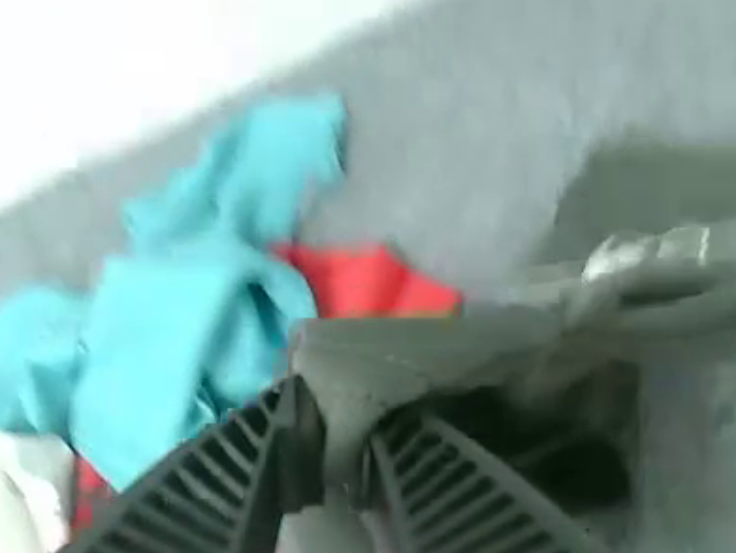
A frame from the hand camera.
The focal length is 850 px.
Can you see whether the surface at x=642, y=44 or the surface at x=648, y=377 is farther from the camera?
The surface at x=642, y=44
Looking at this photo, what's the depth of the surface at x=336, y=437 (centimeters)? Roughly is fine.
13 centimetres
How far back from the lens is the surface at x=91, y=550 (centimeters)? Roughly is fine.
9 centimetres
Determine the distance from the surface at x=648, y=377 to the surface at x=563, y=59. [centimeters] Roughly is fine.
20 centimetres
